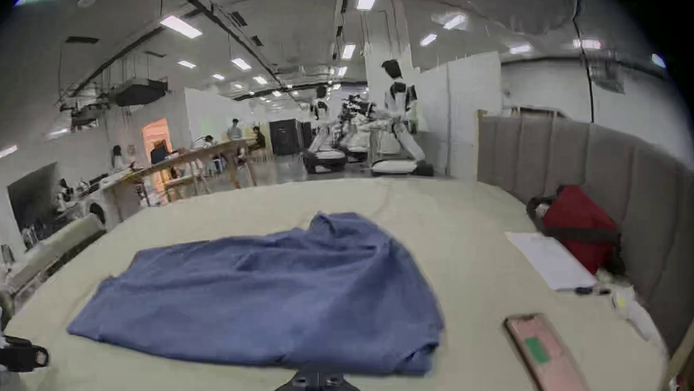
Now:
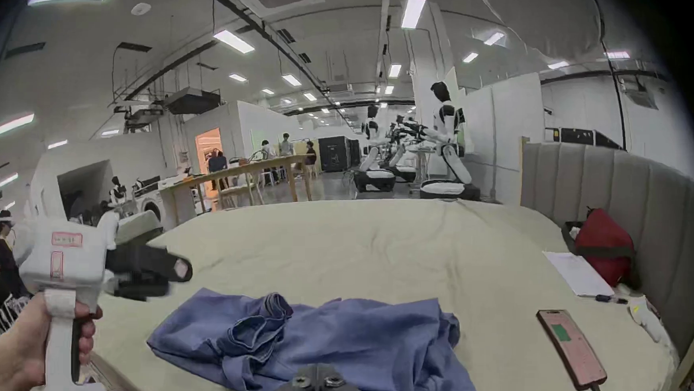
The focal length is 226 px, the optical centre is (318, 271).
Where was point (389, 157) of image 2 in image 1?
[340, 138]
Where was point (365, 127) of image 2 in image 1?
[314, 108]
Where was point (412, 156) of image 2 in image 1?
[364, 136]
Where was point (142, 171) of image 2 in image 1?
[88, 170]
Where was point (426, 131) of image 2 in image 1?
[375, 109]
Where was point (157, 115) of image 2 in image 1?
[103, 109]
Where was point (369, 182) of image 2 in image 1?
[319, 163]
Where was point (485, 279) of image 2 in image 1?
[431, 274]
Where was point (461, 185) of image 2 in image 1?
[414, 162]
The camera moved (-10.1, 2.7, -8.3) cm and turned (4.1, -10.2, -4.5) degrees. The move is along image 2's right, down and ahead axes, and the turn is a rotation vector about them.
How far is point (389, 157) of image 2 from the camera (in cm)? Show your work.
Match in image 1: (340, 138)
Lens distortion: too large to triangulate
Depth ≈ 443.9 cm
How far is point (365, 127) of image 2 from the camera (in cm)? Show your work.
Match in image 1: (314, 108)
Lens distortion: too large to triangulate
Depth ≈ 321.0 cm
